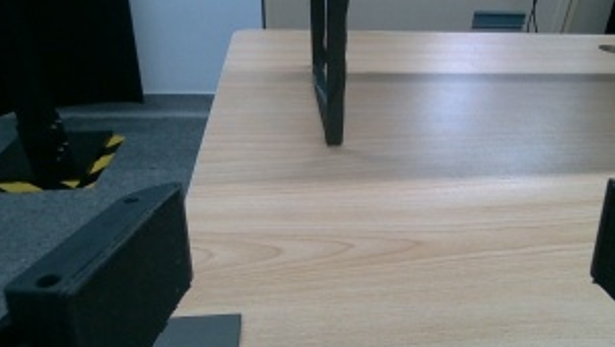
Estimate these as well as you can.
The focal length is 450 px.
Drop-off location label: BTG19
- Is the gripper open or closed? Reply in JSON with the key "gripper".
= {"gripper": "open"}
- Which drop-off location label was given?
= BTG19
- Please tell me the depth of the table @ (442, 262) as seen from the camera. Answer in inches.
= 9.4
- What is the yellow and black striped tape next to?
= The dark post on the floor
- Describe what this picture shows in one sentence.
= A light wood-grain table seen from a gripper's camera, with a thin black frame-like object near its far side and a grey floor to the left.
- Estimate how far from the lens the spot at pixel (252, 101) is. Answer in inches.
= 16.9
